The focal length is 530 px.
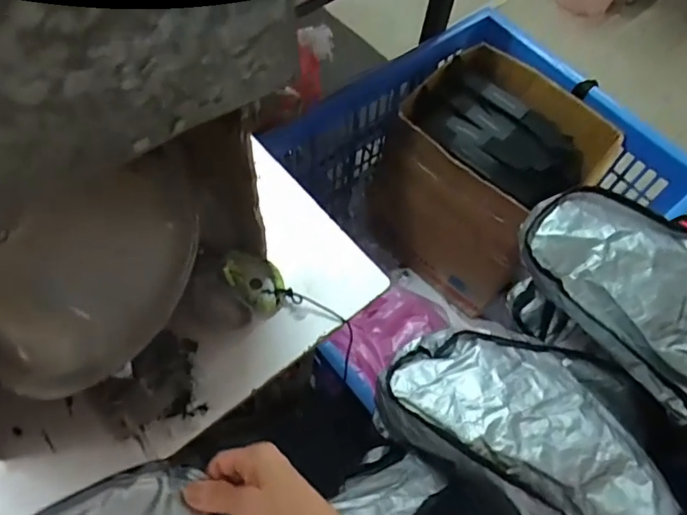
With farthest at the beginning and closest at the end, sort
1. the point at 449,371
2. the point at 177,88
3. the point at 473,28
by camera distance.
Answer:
the point at 473,28 > the point at 449,371 > the point at 177,88

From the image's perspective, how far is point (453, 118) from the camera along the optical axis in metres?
1.100

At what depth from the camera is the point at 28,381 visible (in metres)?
0.414

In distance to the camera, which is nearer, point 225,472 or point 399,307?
point 225,472

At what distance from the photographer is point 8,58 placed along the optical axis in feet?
0.641

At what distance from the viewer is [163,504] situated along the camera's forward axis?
0.398 metres

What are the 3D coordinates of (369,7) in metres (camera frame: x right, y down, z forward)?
(0.064, -0.608, 1.283)

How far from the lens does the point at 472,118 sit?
1092mm

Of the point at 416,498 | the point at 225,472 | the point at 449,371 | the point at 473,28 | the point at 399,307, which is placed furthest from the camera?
the point at 473,28

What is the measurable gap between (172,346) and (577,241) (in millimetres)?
490

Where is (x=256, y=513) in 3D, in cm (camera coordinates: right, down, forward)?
(-6.4, 18.8, 38.8)

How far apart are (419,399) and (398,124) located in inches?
28.61

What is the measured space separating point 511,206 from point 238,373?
0.626 meters

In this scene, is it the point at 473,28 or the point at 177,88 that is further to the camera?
the point at 473,28

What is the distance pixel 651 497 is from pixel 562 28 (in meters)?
1.747

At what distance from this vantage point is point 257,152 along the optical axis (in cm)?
71.8

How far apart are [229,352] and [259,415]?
348 millimetres

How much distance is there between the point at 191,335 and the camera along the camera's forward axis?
62.0cm

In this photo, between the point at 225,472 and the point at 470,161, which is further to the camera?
the point at 470,161

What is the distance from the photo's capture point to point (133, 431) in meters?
0.564

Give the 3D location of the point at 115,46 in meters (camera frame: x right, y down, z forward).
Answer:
(-0.096, -0.089, 0.223)

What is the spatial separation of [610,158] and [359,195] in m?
0.551

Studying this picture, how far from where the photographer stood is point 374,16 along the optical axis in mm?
1288
